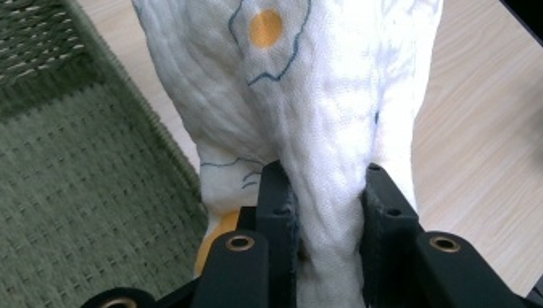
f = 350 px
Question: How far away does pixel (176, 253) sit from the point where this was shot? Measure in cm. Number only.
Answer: 29.9

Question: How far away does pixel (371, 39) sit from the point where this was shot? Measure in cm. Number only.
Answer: 8.3

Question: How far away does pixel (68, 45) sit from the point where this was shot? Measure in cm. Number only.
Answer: 32.2

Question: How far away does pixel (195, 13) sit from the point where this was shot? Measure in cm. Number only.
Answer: 9.0

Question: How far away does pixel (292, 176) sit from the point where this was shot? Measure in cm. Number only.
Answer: 8.9

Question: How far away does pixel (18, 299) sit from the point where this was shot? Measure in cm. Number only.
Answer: 26.6

